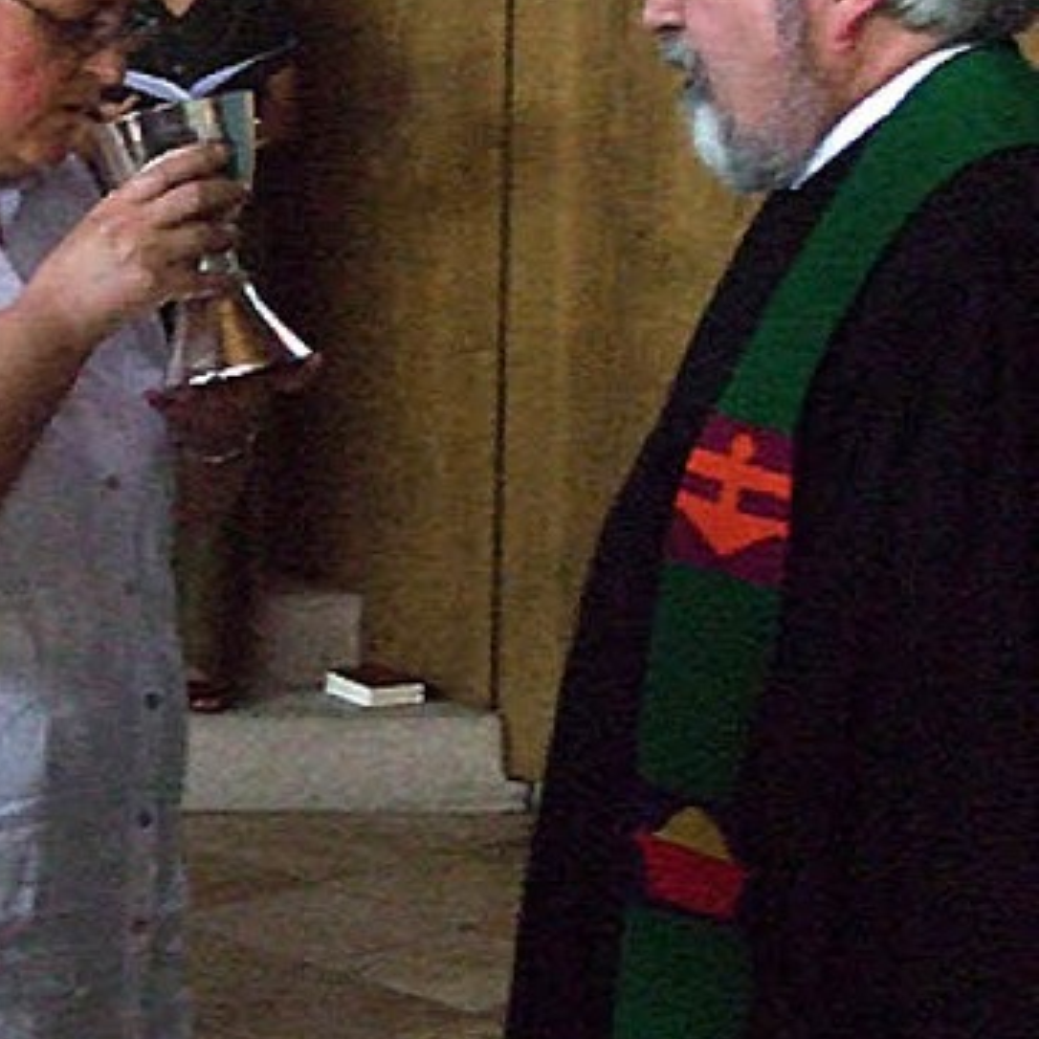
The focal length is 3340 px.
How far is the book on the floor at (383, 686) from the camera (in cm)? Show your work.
Endpoints: (322, 686), (431, 694)
True size ≈ 22.0 cm
Size in the image = sqrt((431 - 322)^2 + (694 - 686)^2) = 109 px
Distance = focal length * true size / size in the image = 3340 * 22.0 / 109 = 674.1 cm
